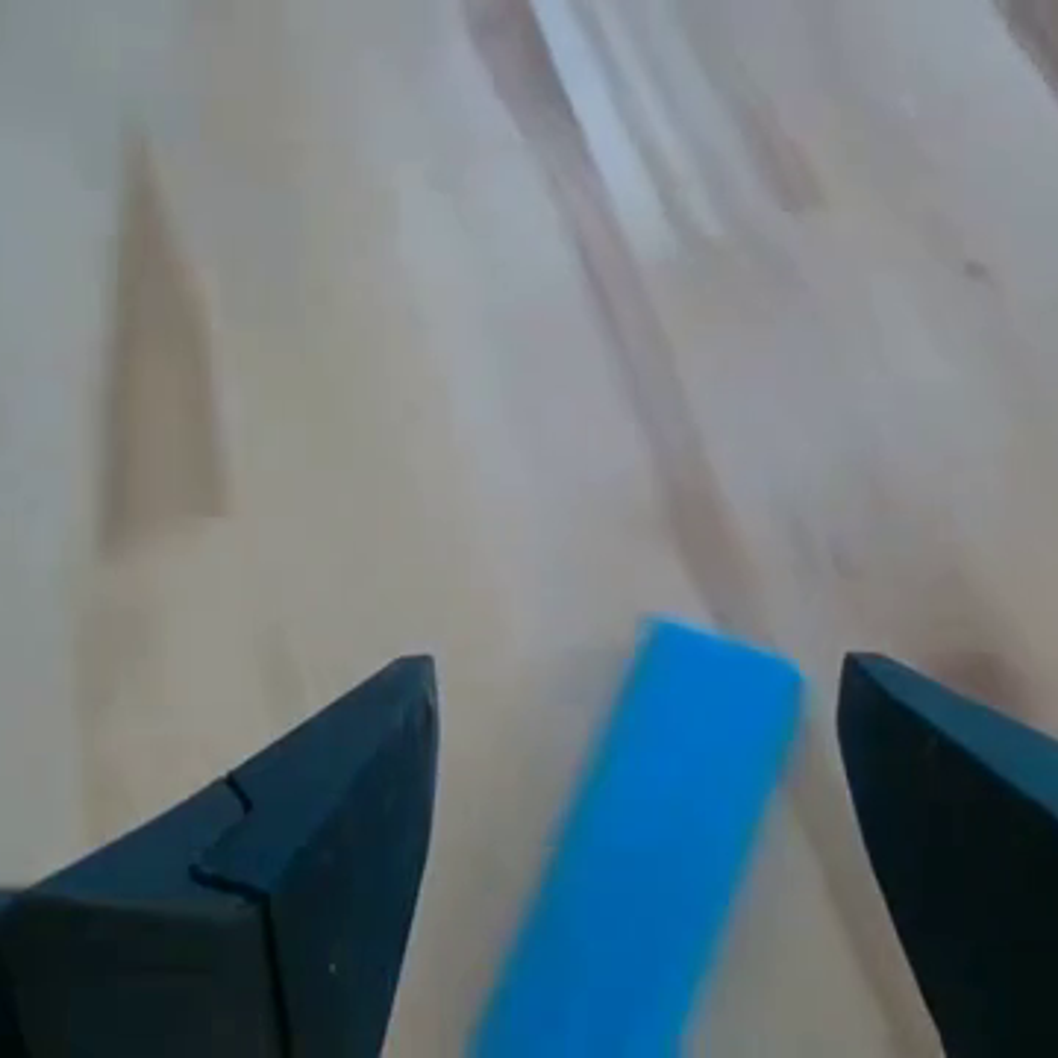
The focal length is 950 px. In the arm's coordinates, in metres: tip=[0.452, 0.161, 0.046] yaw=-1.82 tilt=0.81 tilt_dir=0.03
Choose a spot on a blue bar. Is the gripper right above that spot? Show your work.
Blue bar: pixel (659, 809)
Where the gripper would land: (691, 750)
Gap right in the image: about -0.005 m
Gap up in the image: about -0.009 m
Image right, in the arm's axes = (cos(yaw), sin(yaw)) = (cos(-1.82), sin(-1.82)) = (-0.247, -0.969)
Image up, in the arm's axes = (-sin(yaw), cos(yaw)) = (0.969, -0.247)
Move = gap right * image right + gap up * image up = -0.005 * (-0.247, -0.969) + (-0.009) * (0.969, -0.247) = (-0.007, 0.007) m
New position = tip + move = (0.452, 0.161) + (-0.007, 0.007) = (0.445, 0.168) m
Length of the move = sqrt((-0.007)^2 + 0.007^2) = 0.010 m
Lined up (within 0.02 m)? 0.010 < 0.02, so yes
